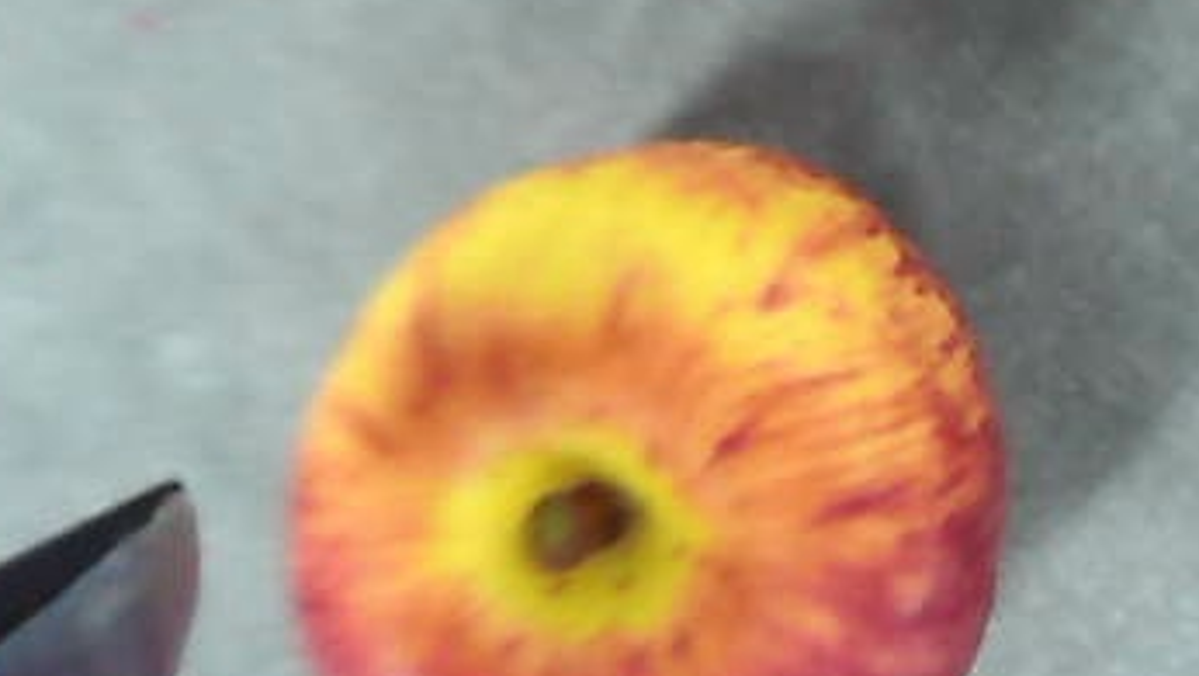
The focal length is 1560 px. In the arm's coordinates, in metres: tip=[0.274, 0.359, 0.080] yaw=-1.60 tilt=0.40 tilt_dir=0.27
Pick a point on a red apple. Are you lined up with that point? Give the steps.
Red apple: at (646, 511)
Where the gripper would land: (759, 517)
Gap right in the image: about -0.011 m
Gap up in the image: about 0.000 m
Image right, in the arm's axes = (cos(yaw), sin(yaw)) = (cos(-1.60), sin(-1.60)) = (-0.029, -1.000)
Image up, in the arm's axes = (-sin(yaw), cos(yaw)) = (1.000, -0.029)
Move = gap right * image right + gap up * image up = -0.011 * (-0.029, -1.000) + 0.000 * (1.000, -0.029) = (0.000, 0.011) m
Target = tip + move = (0.274, 0.359) + (0.000, 0.011) = (0.274, 0.370) m
Length of the move = sqrt(0.000^2 + 0.011^2) = 0.011 m
Lined up (within 0.02 m)? 0.011 < 0.02, so yes
